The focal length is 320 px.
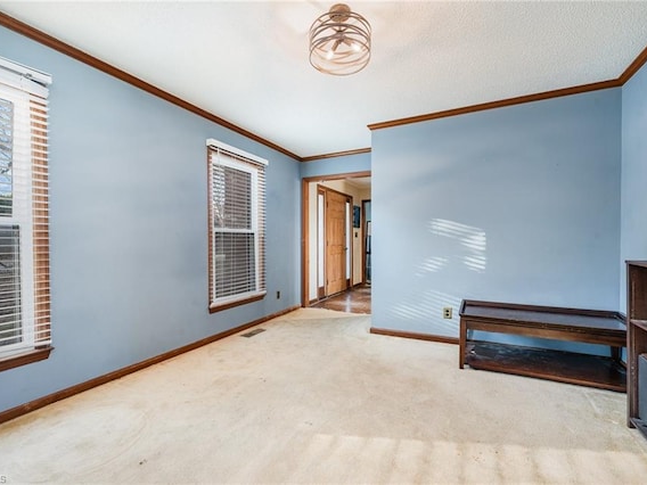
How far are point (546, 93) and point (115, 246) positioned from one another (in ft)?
13.0

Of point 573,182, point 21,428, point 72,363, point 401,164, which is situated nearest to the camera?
point 21,428

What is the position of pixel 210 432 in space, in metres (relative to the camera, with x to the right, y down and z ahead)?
(-0.65, 1.08, 1.83)

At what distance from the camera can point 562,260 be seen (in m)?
2.97

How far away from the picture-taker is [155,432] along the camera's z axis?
6.00 feet

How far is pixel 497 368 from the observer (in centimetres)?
266

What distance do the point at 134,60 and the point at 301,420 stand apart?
2.79m

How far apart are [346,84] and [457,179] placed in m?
1.50

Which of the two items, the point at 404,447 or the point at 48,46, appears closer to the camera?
the point at 404,447

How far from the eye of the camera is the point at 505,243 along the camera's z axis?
315 cm

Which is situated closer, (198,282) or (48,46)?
(48,46)

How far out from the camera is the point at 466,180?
10.9 ft

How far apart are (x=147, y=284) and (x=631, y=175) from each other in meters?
4.10

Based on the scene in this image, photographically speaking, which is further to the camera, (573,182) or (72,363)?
(573,182)

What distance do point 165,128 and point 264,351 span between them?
2.30 metres

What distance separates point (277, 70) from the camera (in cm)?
252

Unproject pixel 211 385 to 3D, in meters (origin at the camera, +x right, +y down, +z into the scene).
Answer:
(-0.84, 1.08, 2.41)

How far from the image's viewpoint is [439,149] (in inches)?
136

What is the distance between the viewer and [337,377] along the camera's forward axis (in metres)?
2.56

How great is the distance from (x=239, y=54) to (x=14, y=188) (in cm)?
170

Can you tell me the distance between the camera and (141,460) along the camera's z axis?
1596 millimetres

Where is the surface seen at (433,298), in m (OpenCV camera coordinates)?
(1.18, 0.61, 3.46)

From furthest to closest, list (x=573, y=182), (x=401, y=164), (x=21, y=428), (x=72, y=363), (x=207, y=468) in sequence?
1. (x=401, y=164)
2. (x=573, y=182)
3. (x=72, y=363)
4. (x=21, y=428)
5. (x=207, y=468)
